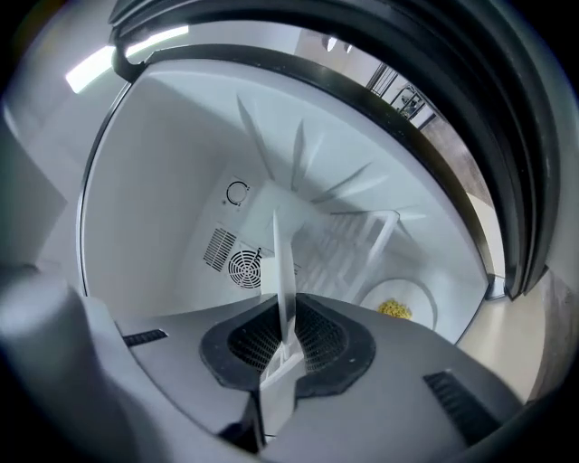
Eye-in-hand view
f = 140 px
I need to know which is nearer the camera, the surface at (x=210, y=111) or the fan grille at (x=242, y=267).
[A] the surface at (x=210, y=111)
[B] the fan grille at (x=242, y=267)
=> [A]
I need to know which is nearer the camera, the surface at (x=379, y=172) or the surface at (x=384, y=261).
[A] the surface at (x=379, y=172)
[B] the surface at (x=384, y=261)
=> [A]
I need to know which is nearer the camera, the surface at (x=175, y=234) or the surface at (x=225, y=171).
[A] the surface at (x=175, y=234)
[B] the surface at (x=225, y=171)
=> [A]
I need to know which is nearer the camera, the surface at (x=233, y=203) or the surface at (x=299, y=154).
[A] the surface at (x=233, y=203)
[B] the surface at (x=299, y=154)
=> [B]
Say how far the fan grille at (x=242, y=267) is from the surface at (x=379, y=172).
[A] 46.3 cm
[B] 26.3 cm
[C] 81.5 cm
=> [B]
